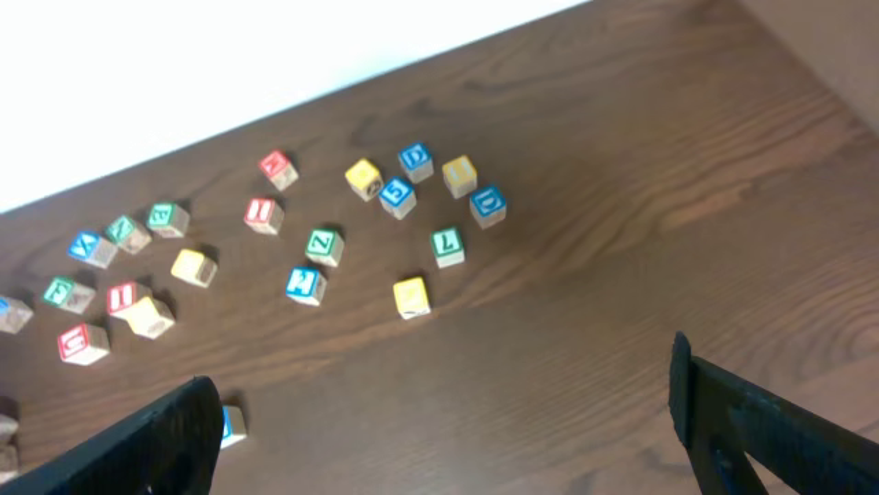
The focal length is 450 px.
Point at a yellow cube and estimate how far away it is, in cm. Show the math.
Pixel: (409, 290)
Edge pixels: (407, 279), (416, 315)
Size in pixels = sqrt((416 - 407)^2 + (315 - 279)^2) = 37 px
Physical size ≈ 3.8 cm
Distance = focal length * physical size / size in pixels = 450 * 3.8 / 37 = 46.2 cm
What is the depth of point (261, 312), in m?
0.50
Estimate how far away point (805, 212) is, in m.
0.47
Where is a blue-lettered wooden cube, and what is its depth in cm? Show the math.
Pixel: (486, 200)
Edge pixels: (480, 190), (497, 223)
Size in pixels = sqrt((497 - 480)^2 + (223 - 190)^2) = 37 px
Physical size ≈ 4.1 cm
Distance = focal length * physical size / size in pixels = 450 * 4.1 / 37 = 49.9 cm
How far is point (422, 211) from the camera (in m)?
0.53
